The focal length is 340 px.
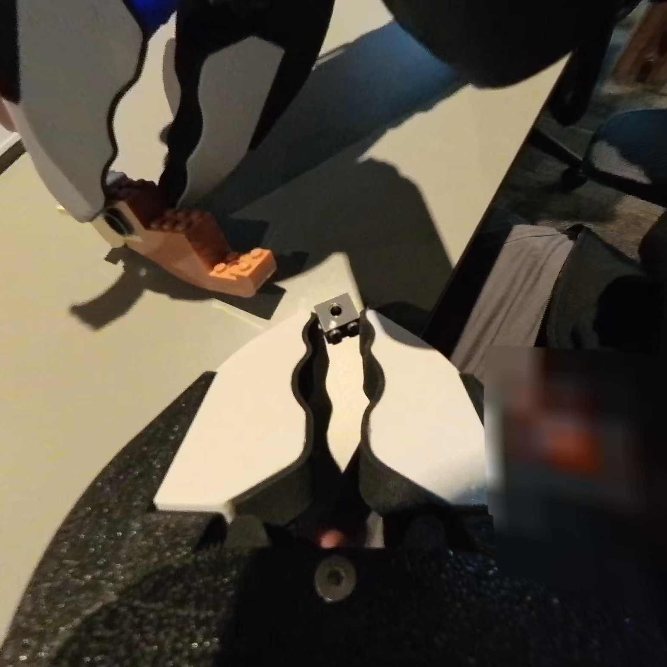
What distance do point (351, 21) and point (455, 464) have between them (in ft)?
0.901

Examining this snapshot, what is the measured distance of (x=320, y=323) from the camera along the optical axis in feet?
0.471

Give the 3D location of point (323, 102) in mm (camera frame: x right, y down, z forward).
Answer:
(-5, -132, 203)

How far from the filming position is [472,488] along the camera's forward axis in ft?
0.209

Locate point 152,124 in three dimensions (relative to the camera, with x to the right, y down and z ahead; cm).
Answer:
(-10.5, -12.1, 20.8)

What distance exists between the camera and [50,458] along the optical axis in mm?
143

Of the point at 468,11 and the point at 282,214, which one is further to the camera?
the point at 282,214

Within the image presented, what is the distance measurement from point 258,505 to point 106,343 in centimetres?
13.4

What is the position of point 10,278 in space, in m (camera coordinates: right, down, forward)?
(-0.162, -0.027, 0.178)

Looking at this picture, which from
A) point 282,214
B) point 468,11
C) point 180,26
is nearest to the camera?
point 468,11

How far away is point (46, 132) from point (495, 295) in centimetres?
27.7

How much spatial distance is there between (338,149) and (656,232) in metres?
0.191

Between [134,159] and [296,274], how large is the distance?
0.122 metres

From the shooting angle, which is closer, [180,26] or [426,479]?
[426,479]

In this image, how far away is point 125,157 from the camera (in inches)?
7.91

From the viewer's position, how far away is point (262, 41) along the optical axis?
117 millimetres

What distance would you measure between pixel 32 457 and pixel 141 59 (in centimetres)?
15.3

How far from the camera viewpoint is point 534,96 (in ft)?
0.622

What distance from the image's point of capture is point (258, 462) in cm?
6.9

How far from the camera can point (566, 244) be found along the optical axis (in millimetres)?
285

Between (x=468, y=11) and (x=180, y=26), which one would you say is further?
(x=180, y=26)

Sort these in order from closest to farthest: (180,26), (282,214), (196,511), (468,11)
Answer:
1. (468,11)
2. (196,511)
3. (180,26)
4. (282,214)

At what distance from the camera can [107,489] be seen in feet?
0.211
